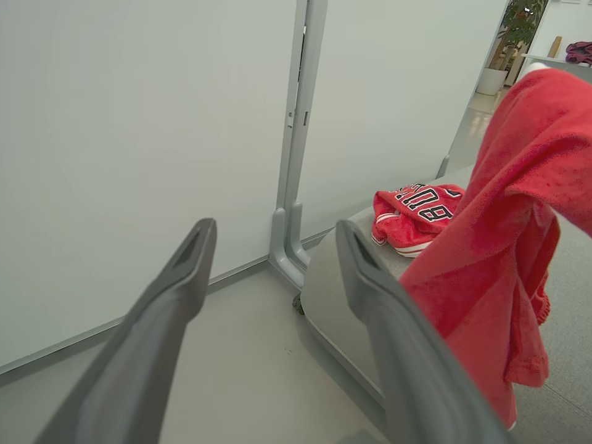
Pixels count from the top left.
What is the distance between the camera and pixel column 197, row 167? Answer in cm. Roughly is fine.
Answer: 62 centimeters.
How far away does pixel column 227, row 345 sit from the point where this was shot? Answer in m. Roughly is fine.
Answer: 0.73 meters.
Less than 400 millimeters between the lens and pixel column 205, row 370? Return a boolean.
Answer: False
